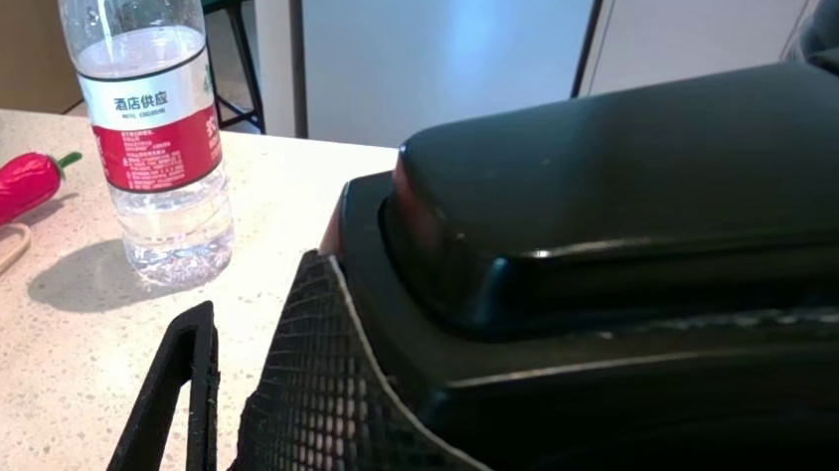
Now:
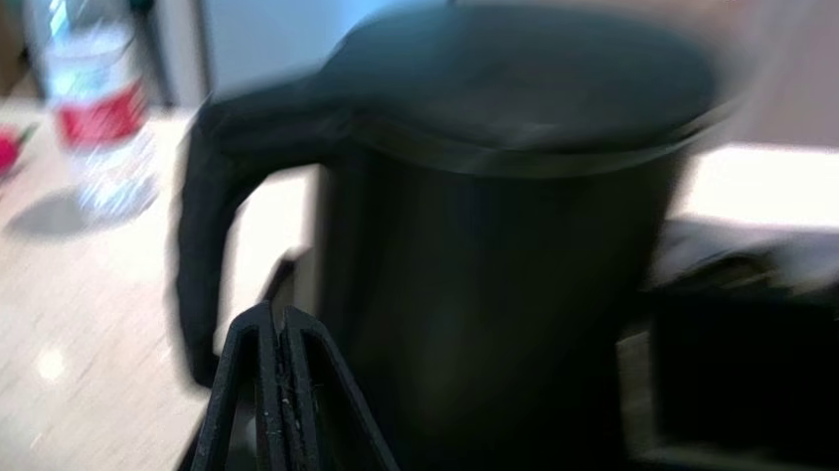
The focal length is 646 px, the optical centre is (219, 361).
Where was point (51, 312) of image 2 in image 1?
[69, 434]
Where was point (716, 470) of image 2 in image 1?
out of view
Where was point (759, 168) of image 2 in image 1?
out of view
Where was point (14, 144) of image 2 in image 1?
[53, 173]
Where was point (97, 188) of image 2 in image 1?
[152, 245]
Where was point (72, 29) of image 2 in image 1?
[121, 22]
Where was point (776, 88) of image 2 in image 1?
out of view
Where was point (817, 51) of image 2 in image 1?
out of view
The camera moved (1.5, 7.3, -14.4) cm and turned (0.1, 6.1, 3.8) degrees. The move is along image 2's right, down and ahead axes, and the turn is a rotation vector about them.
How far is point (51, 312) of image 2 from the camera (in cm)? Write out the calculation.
In image 1: (69, 434)
Lens distortion: small
With the camera's turn undone = (69, 434) rotated by (-0.1, -6.1, -3.8) degrees = (0, 450)
Parallax in y = 450 − 312 = 138 px
Pixels from centre = 450 − 361 = 89 px
Depth = (focal length × move down − pixels from centre × move ahead) / parallax = (646 × 7.3 − 89 × (-14.4)) / 138 = (4715.8 − (-1281.6)) / 138 = 5997.4 / 138 = 43.5 cm
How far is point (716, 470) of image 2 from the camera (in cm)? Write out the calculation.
In image 1: out of view, so can't triangulate
Estimated depth ≈ 24.1 cm
